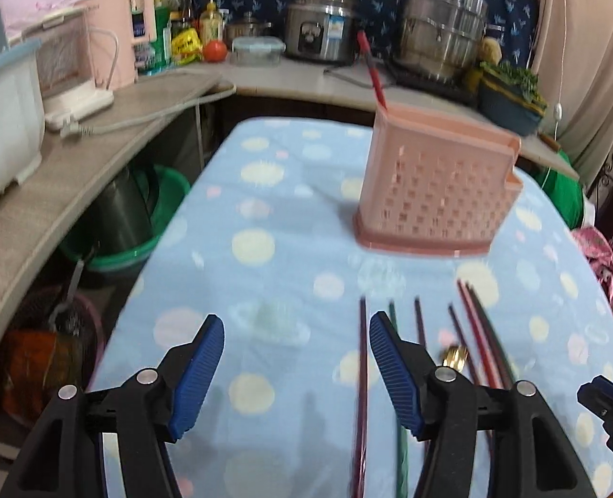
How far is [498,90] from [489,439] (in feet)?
2.71

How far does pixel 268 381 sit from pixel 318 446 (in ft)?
0.21

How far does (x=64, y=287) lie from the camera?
40.6 centimetres

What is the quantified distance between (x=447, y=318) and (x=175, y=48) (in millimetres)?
1016

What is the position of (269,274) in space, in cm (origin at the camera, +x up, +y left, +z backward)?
(-2.5, 3.6, -28.5)

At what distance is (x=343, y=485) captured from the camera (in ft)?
0.52

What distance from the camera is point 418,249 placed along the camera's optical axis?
317 mm

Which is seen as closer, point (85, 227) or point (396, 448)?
point (396, 448)

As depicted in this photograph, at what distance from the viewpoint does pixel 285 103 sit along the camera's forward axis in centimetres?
61.9

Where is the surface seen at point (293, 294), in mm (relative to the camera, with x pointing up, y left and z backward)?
(-43, 12, -271)

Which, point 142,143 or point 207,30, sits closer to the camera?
point 142,143

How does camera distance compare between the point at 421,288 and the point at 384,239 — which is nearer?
the point at 421,288

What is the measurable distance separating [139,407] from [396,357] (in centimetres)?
7.9

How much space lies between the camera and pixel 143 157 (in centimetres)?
56.4

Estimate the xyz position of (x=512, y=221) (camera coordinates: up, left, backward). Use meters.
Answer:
(0.041, -0.336, -0.390)

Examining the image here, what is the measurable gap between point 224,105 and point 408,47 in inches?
21.89

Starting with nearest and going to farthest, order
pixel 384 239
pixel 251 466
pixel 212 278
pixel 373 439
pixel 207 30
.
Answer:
pixel 251 466 < pixel 373 439 < pixel 212 278 < pixel 384 239 < pixel 207 30

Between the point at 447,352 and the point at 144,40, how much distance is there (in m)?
0.78

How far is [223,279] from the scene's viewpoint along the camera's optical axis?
0.899 ft

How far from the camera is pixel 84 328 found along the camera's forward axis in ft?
1.36

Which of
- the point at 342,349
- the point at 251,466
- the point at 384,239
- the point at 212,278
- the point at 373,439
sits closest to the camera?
the point at 251,466

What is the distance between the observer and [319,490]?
0.16 m

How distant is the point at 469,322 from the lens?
0.864ft
